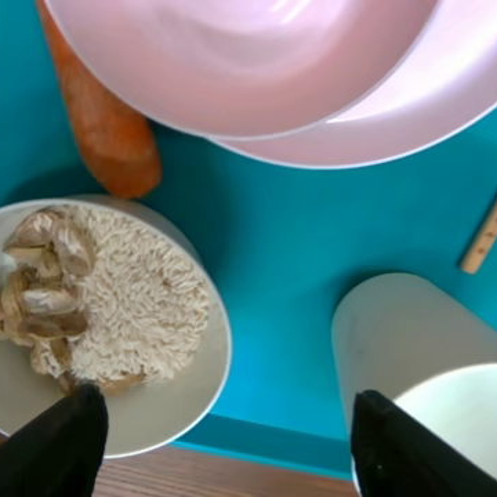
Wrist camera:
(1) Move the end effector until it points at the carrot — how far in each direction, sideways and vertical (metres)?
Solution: left by 0.042 m and up by 0.041 m
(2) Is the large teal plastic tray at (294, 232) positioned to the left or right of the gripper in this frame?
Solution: right
